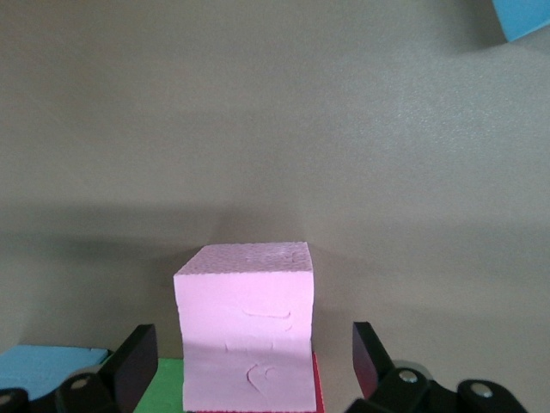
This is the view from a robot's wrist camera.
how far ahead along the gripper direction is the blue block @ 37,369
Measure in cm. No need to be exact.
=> 2 cm
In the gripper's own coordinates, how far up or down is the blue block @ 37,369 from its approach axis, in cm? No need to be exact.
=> 3 cm down
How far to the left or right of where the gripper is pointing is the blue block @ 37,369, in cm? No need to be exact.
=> 12 cm to the left
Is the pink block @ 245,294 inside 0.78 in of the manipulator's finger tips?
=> no
